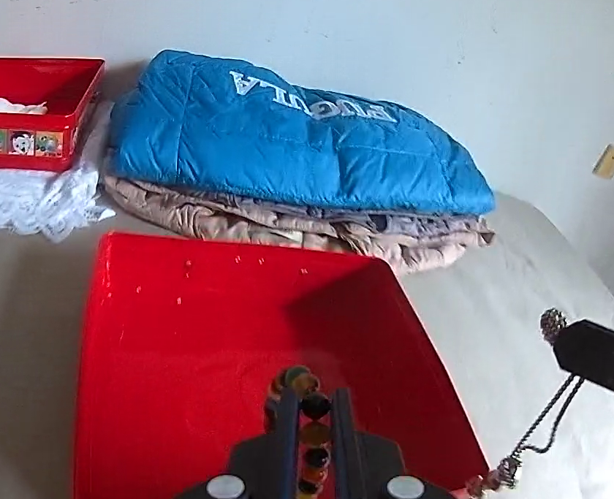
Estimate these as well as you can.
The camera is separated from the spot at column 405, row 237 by 21.4 inches.
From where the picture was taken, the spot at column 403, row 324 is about 14.5 inches away.
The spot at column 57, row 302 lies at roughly 13.2 inches from the camera.
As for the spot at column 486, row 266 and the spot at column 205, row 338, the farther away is the spot at column 486, row 266.
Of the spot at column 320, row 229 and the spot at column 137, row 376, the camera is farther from the spot at column 320, row 229.
